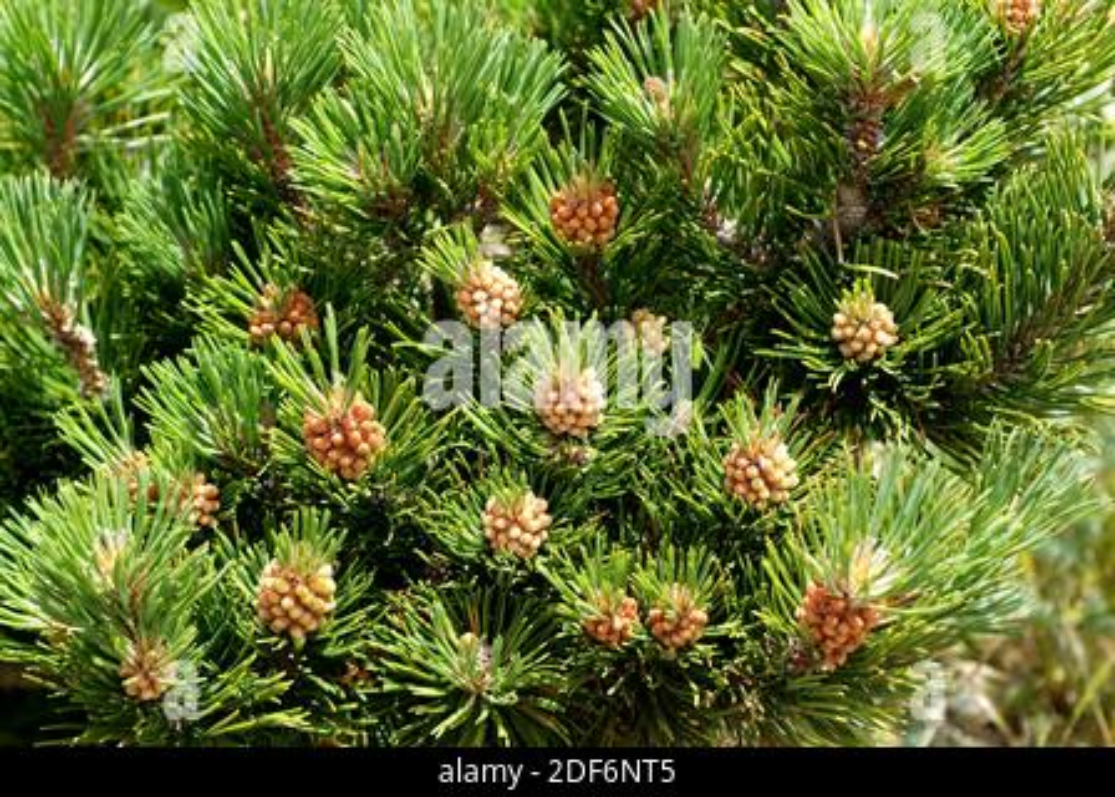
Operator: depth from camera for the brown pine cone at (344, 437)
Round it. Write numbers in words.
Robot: Thirty-three inches.
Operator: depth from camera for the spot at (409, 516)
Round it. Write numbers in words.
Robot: Thirty-five inches.
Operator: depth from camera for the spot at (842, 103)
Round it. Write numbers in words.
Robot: Thirty-four inches.
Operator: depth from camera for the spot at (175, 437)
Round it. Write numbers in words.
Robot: Thirty-four inches.
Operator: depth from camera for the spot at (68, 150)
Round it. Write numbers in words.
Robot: Thirty-nine inches.
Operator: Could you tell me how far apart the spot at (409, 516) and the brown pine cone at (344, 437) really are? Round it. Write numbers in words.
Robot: Two inches.
